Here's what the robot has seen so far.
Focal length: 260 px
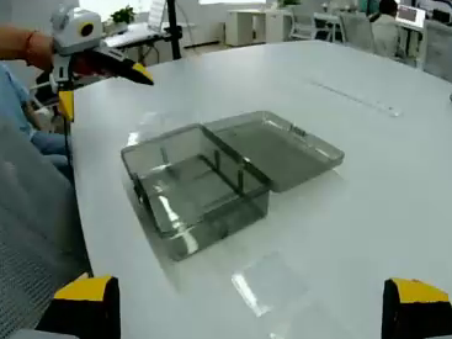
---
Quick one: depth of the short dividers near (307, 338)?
around 163 mm
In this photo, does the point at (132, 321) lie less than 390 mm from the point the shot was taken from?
yes
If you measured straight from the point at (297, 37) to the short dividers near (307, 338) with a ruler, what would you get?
around 3978 mm
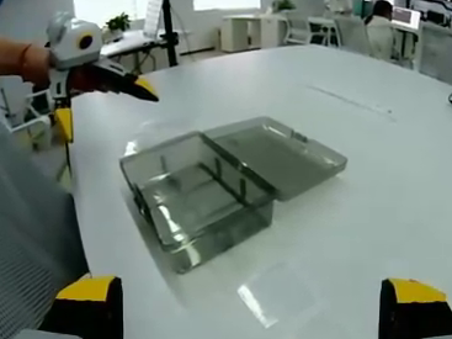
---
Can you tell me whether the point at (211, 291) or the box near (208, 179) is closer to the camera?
the point at (211, 291)
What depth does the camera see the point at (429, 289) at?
around 75 mm
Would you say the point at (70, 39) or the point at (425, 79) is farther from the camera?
the point at (425, 79)
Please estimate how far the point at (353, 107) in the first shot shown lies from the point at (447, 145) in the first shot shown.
around 213 mm
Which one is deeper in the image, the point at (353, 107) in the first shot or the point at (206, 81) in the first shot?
the point at (206, 81) in the first shot
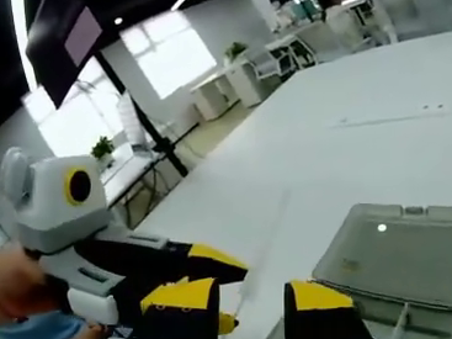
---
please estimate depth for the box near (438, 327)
around 134 mm
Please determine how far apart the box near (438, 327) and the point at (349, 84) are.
around 723 mm
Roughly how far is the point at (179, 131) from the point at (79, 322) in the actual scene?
around 4562 mm
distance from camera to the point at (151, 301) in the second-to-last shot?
around 202 mm
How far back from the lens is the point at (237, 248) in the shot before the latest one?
around 246 mm
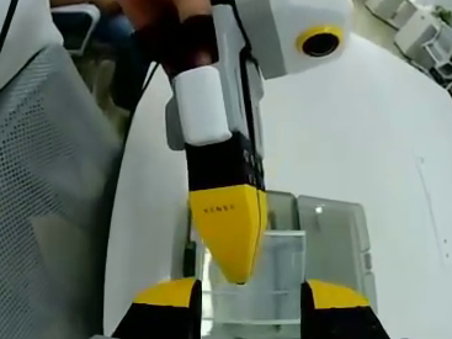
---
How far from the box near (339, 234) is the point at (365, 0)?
around 5150 mm
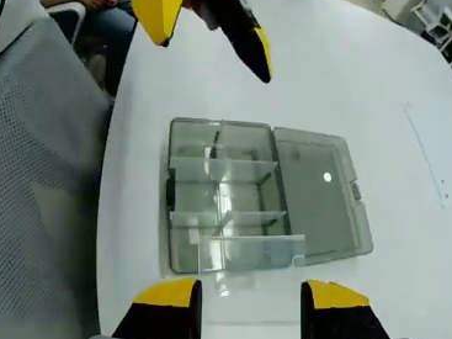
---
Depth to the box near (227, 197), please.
around 298 mm
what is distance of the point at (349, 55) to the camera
around 509 mm
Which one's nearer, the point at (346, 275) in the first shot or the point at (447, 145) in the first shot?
the point at (346, 275) in the first shot
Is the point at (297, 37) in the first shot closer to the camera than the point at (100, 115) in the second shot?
no
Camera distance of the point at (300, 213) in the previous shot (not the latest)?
around 293 mm
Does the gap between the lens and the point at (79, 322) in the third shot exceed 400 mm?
yes
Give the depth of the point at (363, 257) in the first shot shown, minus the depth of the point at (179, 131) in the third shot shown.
-4940 mm
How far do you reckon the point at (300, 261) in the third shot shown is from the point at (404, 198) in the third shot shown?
around 164 mm
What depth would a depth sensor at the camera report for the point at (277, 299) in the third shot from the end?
around 289 mm
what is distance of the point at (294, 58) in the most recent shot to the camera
around 448 mm
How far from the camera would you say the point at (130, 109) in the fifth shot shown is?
around 325 mm
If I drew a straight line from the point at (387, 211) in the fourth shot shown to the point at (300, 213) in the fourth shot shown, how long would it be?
around 205 mm
